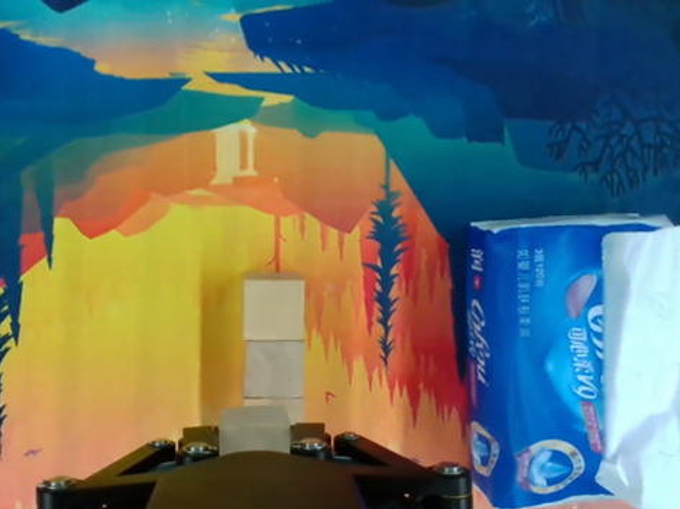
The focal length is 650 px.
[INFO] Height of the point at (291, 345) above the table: 3.0 cm.
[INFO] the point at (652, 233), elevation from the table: 5.4 cm.
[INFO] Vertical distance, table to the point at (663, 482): 6.3 cm.
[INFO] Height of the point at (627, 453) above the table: 5.6 cm.
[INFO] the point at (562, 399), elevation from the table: 5.1 cm.
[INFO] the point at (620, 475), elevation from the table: 5.8 cm.
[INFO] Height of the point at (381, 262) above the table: 0.0 cm.
